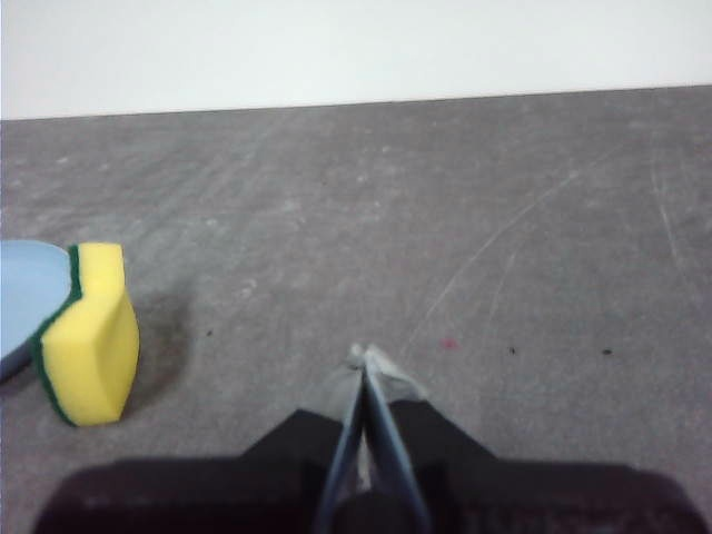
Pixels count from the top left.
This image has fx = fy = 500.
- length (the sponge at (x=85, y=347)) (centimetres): 11.1
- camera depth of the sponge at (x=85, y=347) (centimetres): 24.9
